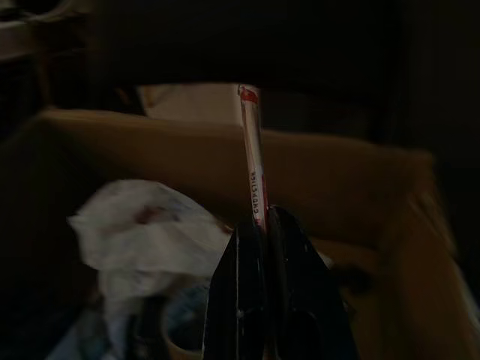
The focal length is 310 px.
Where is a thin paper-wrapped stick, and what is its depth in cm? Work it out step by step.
Location: (253, 158)
Edge pixels: (248, 85), (259, 227)
Span in pixels = sqrt((259 - 248)^2 + (227 - 85)^2) = 142 px
True span: about 4.7 cm
Distance = focal length * true span / span in pixels = 310 * 4.7 / 142 = 10.3 cm
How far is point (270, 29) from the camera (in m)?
0.389
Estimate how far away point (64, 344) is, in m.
0.343
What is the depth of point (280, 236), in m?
0.080
